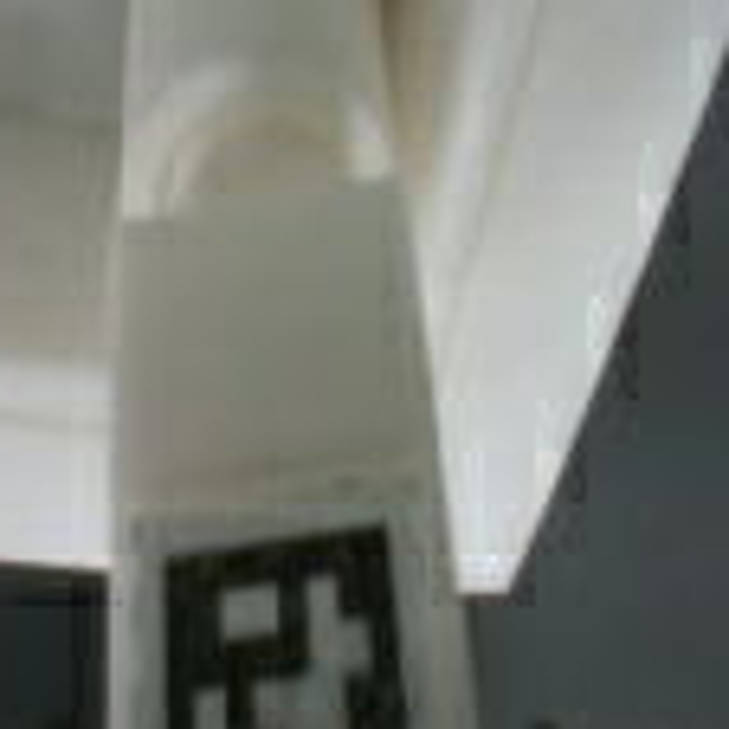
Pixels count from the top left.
**Question:** Please report the distance between the lens and point (293, 635).
**Answer:** 7.6 cm.

**Question:** Point (241, 29): less than 7 cm from camera?
**Answer:** No.

**Question:** Distance from point (164, 145) to point (487, 164)?
**Answer:** 3.7 cm.

**Question:** Point (119, 41) to point (241, 29), how far?
**Answer:** 3.6 cm.

**Question:** distance camera point (164, 145)
**Answer:** 11.2 cm.

**Question:** How distant is point (35, 99) from point (293, 635)?
**Answer:** 8.6 cm.

